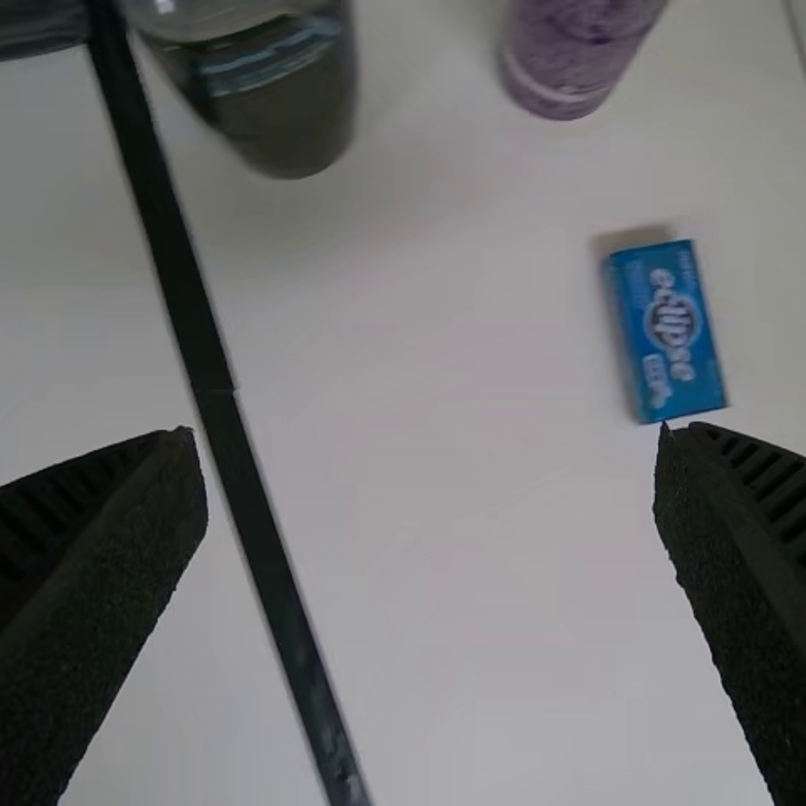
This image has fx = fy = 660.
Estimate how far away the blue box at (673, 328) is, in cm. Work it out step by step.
True size ≈ 3.9 cm
Endpoints: (622, 340), (709, 321)
Size in pixels = sqrt((709 - 622)^2 + (340 - 321)^2) = 89 px
Distance = focal length * true size / size in pixels = 660 * 3.9 / 89 = 28.9 cm
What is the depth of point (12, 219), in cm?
28.5
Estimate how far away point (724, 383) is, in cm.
28.8
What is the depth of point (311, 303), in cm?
29.5
